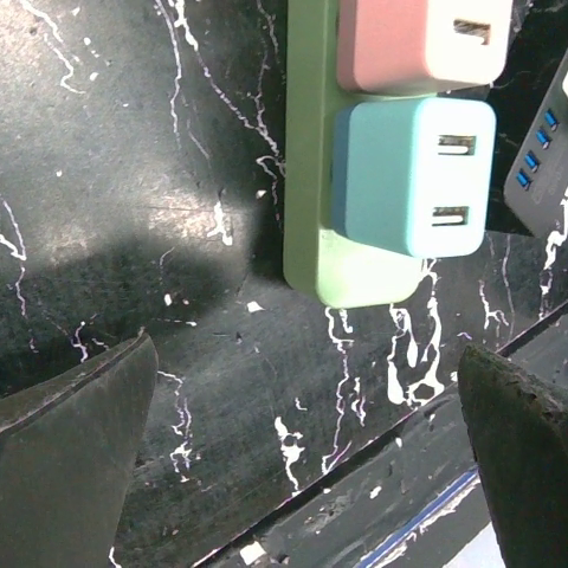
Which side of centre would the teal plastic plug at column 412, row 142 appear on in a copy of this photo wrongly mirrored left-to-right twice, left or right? right
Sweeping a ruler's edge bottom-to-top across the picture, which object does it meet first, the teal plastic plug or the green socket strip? the green socket strip
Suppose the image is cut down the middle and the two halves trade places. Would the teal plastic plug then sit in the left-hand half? yes
